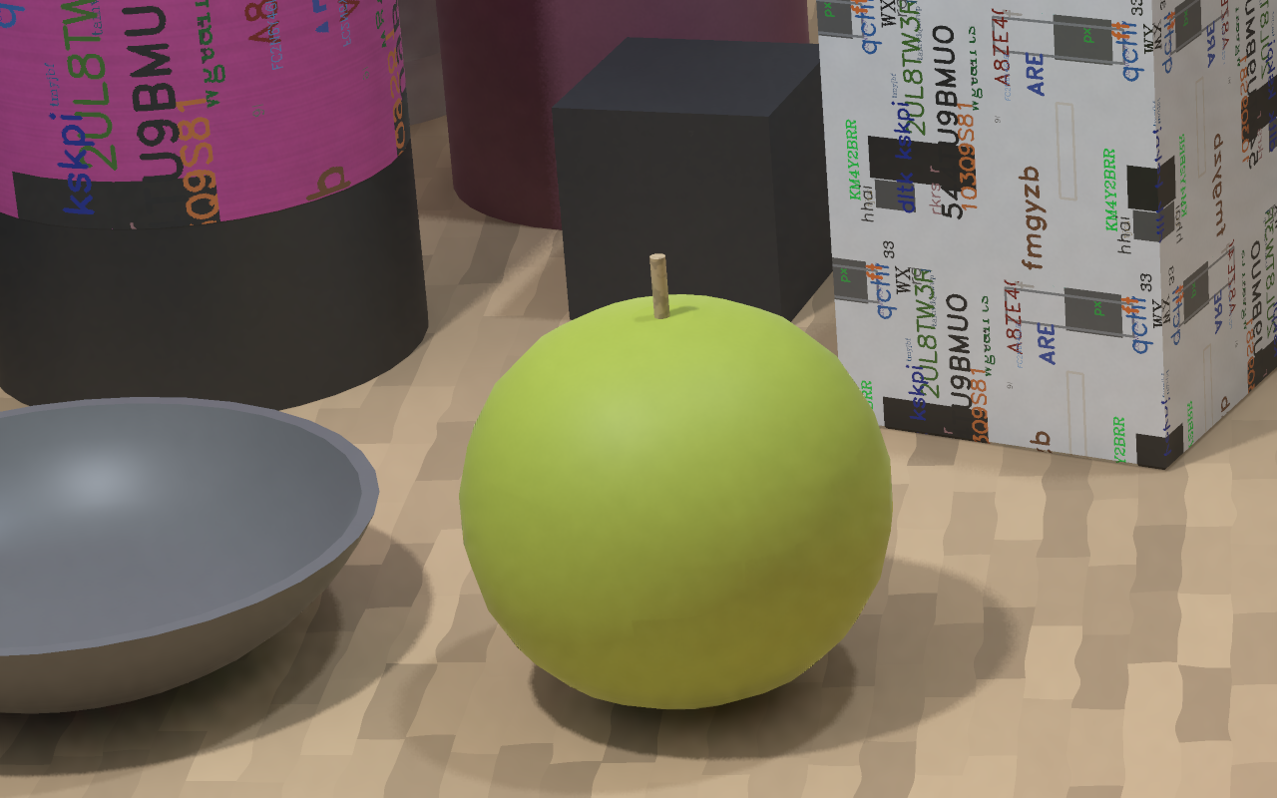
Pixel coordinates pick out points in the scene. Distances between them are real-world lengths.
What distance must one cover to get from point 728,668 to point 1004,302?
130mm

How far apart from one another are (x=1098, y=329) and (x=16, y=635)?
0.650 ft

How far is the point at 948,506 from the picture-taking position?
0.796 metres

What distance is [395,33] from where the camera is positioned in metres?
0.869

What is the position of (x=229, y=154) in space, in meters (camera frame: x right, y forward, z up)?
(-0.076, 0.840, 0.046)

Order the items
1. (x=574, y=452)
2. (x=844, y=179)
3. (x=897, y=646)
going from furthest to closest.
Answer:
(x=844, y=179) > (x=897, y=646) > (x=574, y=452)

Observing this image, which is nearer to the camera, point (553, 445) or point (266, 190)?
point (553, 445)

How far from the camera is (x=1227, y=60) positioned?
0.802m

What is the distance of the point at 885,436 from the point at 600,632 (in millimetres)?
141

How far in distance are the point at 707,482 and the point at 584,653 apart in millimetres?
36

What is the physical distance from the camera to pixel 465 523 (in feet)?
2.358

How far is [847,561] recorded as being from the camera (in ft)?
2.315

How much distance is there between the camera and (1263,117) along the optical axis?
0.821 metres

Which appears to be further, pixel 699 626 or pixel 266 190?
pixel 266 190

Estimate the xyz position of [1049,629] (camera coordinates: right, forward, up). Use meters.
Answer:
(0.068, 0.746, -0.038)

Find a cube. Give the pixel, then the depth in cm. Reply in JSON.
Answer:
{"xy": [695, 174], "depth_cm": 87.3}

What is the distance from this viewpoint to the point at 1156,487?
0.797 meters

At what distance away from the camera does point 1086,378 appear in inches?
31.66
